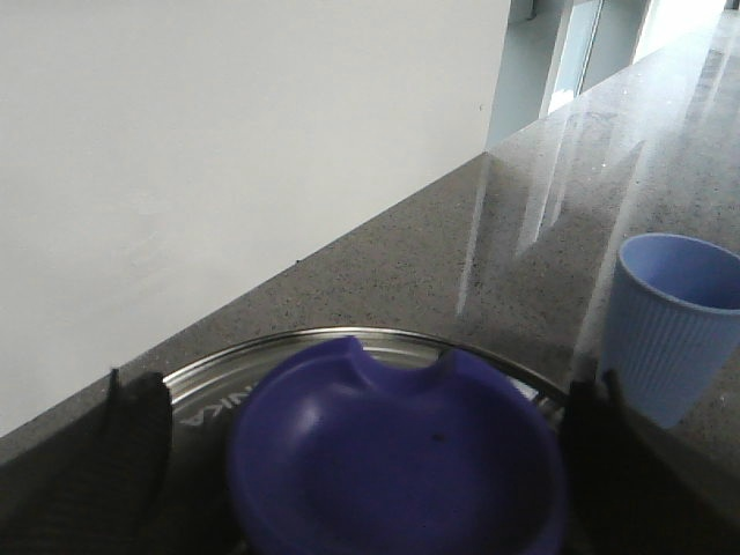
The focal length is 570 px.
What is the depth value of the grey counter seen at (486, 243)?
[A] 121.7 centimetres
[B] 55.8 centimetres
B
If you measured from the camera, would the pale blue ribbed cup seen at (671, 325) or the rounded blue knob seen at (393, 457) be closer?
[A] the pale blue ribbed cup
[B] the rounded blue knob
B
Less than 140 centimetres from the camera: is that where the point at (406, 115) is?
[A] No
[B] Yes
B
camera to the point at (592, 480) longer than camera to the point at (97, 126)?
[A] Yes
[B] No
B
